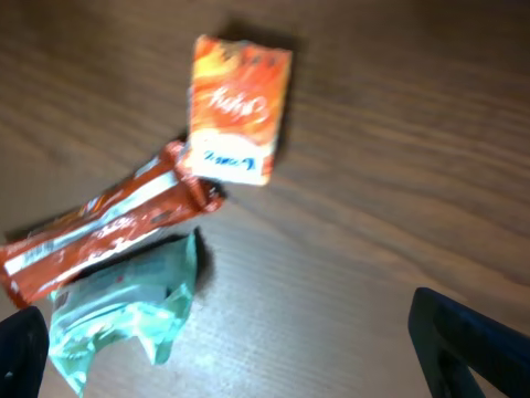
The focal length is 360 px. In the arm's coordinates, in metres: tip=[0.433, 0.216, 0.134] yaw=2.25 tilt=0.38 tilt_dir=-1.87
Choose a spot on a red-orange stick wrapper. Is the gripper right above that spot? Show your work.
Red-orange stick wrapper: pixel (160, 197)
Where the gripper would land: (266, 228)
Offset right in the picture ~ -0.063 m
Offset up in the picture ~ 0.020 m
Picture right, in the arm's axes = (cos(yaw), sin(yaw)) = (cos(2.25), sin(2.25)) = (-0.628, 0.778)
Picture up, in the arm's axes = (-sin(yaw), cos(yaw)) = (-0.778, -0.628)
Move = offset right * picture right + offset up * picture up = -0.063 * (-0.628, 0.778) + 0.020 * (-0.778, -0.628) = (0.024, -0.062) m
New position = tip + move = (0.433, 0.216) + (0.024, -0.062) = (0.457, 0.154) m
Distance to move = sqrt(0.024**2 + (-0.062)**2) = 0.066 m
Lined up (within 0.02 m)? 0.066 >= 0.02, so no
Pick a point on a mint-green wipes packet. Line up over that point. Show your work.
Mint-green wipes packet: pixel (126, 303)
Where the gripper would land: (266, 228)
Offset right in the picture ~ -0.077 m
Offset up in the picture ~ -0.039 m
Picture right, in the arm's axes = (cos(yaw), sin(yaw)) = (cos(2.25), sin(2.25)) = (-0.628, 0.778)
Picture up, in the arm's axes = (-sin(yaw), cos(yaw)) = (-0.778, -0.628)
Move = offset right * picture right + offset up * picture up = -0.077 * (-0.628, 0.778) + (-0.039) * (-0.778, -0.628) = (0.079, -0.035) m
New position = tip + move = (0.433, 0.216) + (0.079, -0.035) = (0.512, 0.181) m
Distance to move = sqrt(0.079**2 + (-0.035)**2) = 0.086 m
Already lined up (within 0.02 m)? 0.086 >= 0.02, so no
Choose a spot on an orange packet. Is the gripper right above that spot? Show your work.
Orange packet: pixel (241, 70)
Where the gripper would land: (266, 228)
Offset right in the picture ~ -0.012 m
Offset up in the picture ~ 0.090 m
Picture right, in the arm's axes = (cos(yaw), sin(yaw)) = (cos(2.25), sin(2.25)) = (-0.628, 0.778)
Picture up, in the arm's axes = (-sin(yaw), cos(yaw)) = (-0.778, -0.628)
Move = offset right * picture right + offset up * picture up = -0.012 * (-0.628, 0.778) + 0.090 * (-0.778, -0.628) = (-0.062, -0.066) m
New position = tip + move = (0.433, 0.216) + (-0.062, -0.066) = (0.371, 0.150) m
Distance to move = sqrt((-0.062)**2 + (-0.066)**2) = 0.091 m
Lined up (within 0.02 m)? 0.091 >= 0.02, so no
